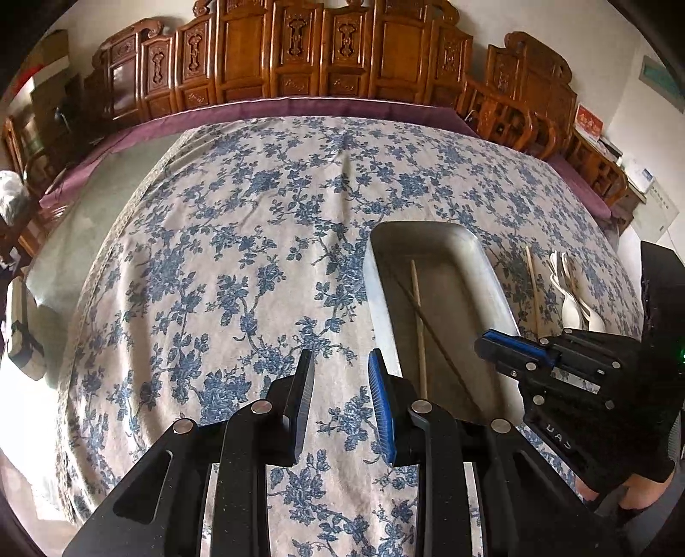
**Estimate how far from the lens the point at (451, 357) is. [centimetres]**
The estimated depth of the point at (451, 357) from the camera is 23.4 centimetres.

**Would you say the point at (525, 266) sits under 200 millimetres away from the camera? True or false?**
false

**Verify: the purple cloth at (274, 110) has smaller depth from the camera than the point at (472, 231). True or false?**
false

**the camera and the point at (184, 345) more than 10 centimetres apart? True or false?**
true

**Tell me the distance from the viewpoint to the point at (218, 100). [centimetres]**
The estimated depth of the point at (218, 100) from the camera is 89.6 centimetres.

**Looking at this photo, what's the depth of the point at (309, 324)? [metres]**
From the viewpoint of this photo, the point at (309, 324) is 0.245 metres away.

